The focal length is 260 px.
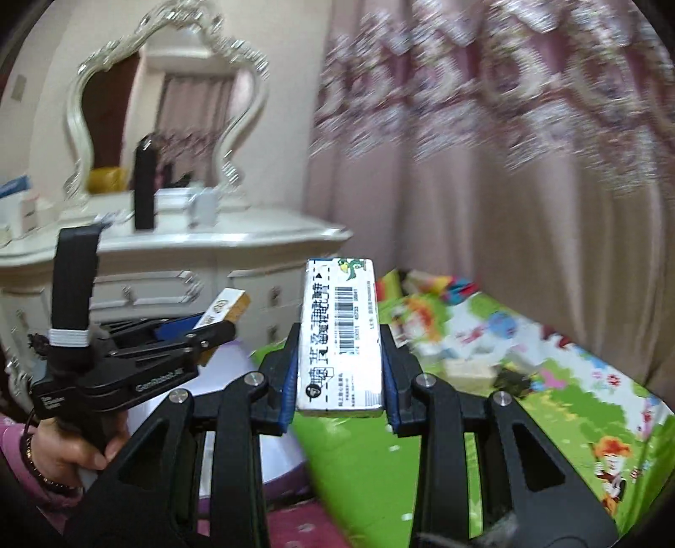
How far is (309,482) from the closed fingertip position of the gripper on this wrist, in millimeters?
273

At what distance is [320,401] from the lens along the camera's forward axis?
3.30 inches

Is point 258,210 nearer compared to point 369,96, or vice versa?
point 369,96

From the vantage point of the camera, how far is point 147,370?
103mm

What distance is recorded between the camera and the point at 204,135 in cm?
290.5

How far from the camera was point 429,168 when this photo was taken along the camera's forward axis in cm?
66.0

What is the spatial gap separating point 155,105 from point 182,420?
3740 millimetres

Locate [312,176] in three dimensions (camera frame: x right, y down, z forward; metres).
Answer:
(-0.116, -0.354, 1.019)

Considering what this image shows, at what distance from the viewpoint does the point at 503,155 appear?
511 millimetres

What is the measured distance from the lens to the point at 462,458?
4.4cm

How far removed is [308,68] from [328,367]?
47.23 inches

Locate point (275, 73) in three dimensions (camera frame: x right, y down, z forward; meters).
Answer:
(-0.269, -0.772, 0.827)

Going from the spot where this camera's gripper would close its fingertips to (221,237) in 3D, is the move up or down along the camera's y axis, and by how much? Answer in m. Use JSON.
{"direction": "up", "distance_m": 0.090}

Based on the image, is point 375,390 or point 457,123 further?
point 457,123

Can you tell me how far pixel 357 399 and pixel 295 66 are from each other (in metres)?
1.188

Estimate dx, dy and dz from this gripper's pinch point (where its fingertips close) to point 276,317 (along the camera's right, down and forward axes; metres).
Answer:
(-0.172, 0.107, 0.535)

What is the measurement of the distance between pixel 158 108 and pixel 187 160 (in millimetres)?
894

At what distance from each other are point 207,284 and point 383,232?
562 millimetres

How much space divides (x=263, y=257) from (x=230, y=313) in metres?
0.401

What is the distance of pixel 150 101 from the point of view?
210.4cm

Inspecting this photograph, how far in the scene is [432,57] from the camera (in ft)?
1.786

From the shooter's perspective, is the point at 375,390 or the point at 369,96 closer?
the point at 375,390

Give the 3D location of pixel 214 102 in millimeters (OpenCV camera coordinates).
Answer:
(-1776, -2261, 2810)

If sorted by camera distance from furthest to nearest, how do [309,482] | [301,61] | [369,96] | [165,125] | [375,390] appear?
1. [165,125]
2. [301,61]
3. [369,96]
4. [309,482]
5. [375,390]

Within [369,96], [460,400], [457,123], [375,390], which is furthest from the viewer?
[369,96]

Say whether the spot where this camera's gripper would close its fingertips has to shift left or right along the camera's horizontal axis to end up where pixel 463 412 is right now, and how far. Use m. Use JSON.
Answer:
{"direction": "right", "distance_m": 0.036}

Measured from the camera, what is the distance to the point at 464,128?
2.021 ft
